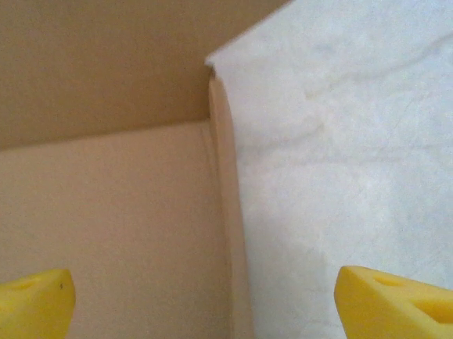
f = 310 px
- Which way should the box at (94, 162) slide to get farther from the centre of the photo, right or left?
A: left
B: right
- A
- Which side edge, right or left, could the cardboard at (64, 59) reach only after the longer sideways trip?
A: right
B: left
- A
